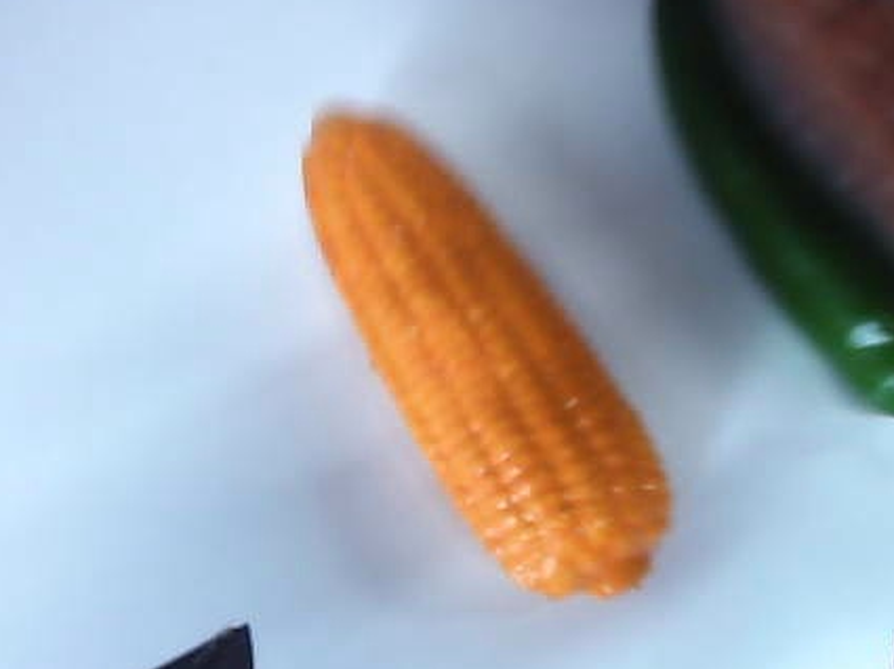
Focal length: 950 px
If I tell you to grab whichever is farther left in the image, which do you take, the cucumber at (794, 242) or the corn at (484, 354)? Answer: the corn
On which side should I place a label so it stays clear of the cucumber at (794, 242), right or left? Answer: left
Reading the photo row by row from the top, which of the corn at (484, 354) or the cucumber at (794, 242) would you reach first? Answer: the cucumber
